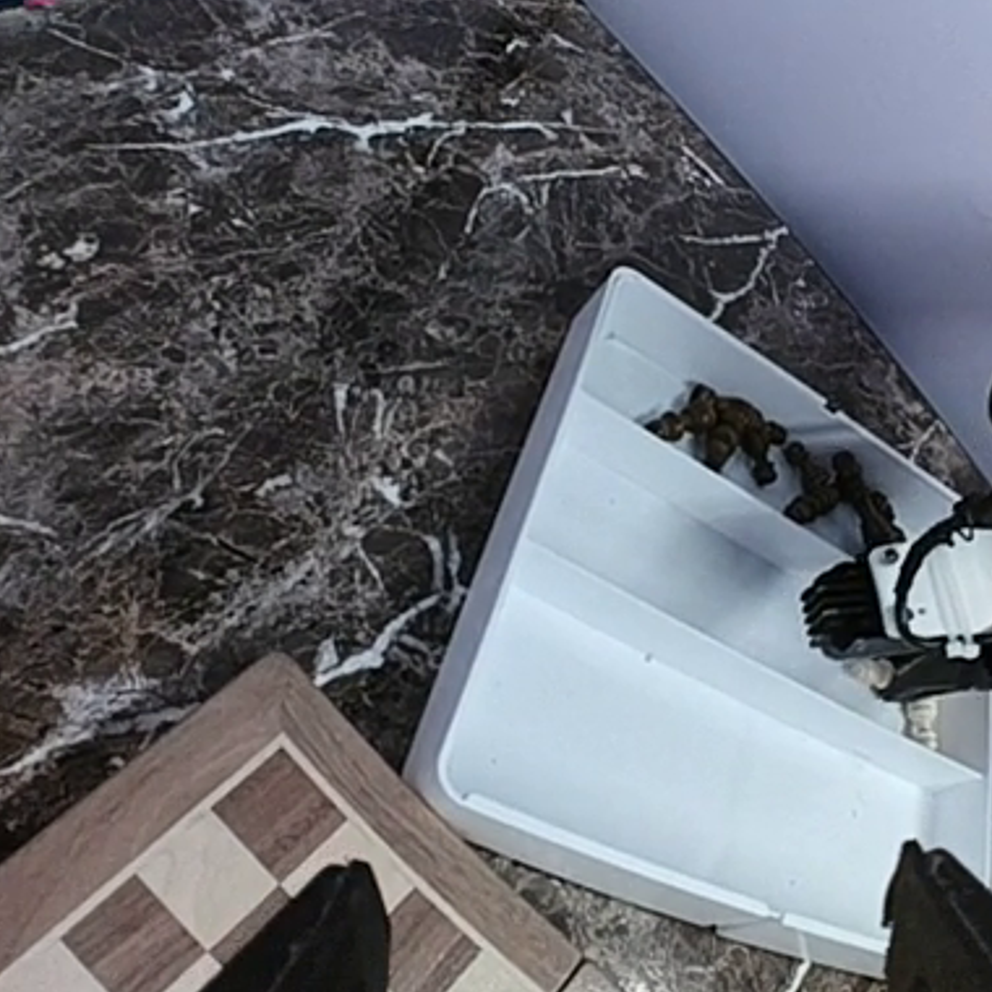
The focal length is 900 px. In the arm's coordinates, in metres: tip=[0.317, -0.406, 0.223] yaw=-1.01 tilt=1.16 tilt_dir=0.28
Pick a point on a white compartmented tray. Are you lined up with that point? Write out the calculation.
White compartmented tray: pixel (635, 729)
Going straight down, the gripper lands at: (273, 954)
Error right in the image ≈ 0.131 m
Error up in the image ≈ 0.103 m
Image right, in the arm's axes = (cos(yaw), sin(yaw)) = (cos(-1.01), sin(-1.01)) = (0.532, -0.847)
Image up, in the arm's axes = (-sin(yaw), cos(yaw)) = (0.847, 0.532)
Move = error right * image right + error up * image up = 0.131 * (0.532, -0.847) + 0.103 * (0.847, 0.532) = (0.157, -0.056) m
New position = tip + move = (0.317, -0.406) + (0.157, -0.056) = (0.474, -0.462) m
Distance to move = sqrt(0.157^2 + (-0.056)^2) = 0.167 m
Lined up (within 0.02 m)? 0.167 >= 0.02, so no
